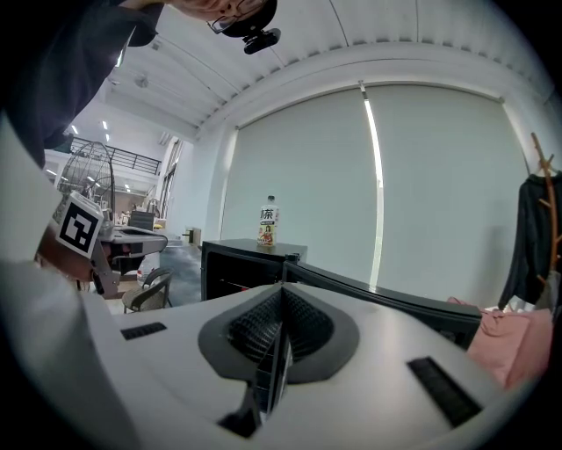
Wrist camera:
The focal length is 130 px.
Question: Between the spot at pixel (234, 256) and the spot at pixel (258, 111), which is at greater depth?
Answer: spot at pixel (258, 111)

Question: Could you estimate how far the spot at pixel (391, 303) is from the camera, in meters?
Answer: 0.14

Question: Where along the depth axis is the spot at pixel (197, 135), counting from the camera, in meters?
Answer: 2.24

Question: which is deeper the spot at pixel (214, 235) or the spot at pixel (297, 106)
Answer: spot at pixel (214, 235)

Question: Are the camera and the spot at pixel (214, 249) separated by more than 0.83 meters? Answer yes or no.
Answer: No.

